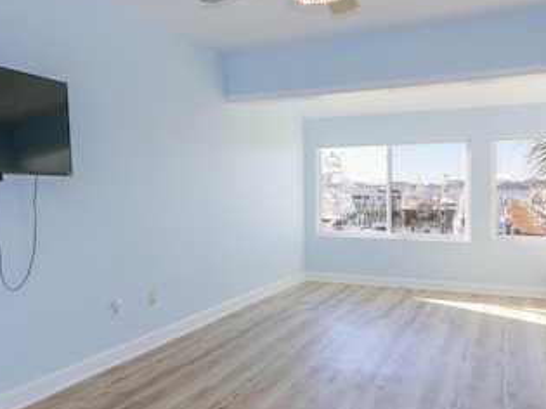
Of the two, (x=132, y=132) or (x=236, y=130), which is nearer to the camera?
(x=132, y=132)

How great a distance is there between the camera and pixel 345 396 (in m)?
3.25

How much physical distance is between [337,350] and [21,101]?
289 cm

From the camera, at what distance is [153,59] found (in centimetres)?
398

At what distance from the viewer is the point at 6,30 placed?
268cm

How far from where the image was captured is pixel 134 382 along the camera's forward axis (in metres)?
3.28

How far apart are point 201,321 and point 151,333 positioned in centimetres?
75

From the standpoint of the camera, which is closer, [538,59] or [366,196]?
[538,59]

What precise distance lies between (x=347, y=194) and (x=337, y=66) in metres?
2.99

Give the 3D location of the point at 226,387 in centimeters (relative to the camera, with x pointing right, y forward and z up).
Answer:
(-31, 330, -114)

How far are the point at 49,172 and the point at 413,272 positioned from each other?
5.18 meters

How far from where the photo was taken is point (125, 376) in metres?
3.36

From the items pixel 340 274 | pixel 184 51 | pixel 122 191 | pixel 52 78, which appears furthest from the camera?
pixel 340 274

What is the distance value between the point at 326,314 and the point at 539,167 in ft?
10.7

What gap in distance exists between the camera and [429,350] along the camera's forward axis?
4.24m

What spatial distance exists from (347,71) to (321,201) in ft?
10.0

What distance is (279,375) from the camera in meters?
3.56

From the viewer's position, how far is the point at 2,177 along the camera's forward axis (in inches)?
105

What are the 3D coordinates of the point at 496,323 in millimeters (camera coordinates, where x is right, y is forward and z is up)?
(1991, 5176, -1073)

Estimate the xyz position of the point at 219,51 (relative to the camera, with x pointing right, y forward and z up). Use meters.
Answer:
(-0.52, 4.93, 1.47)

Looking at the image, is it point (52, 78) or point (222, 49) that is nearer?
point (52, 78)

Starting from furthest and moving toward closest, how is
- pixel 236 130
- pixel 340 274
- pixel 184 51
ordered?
pixel 340 274 > pixel 236 130 > pixel 184 51

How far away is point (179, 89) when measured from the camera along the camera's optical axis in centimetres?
433
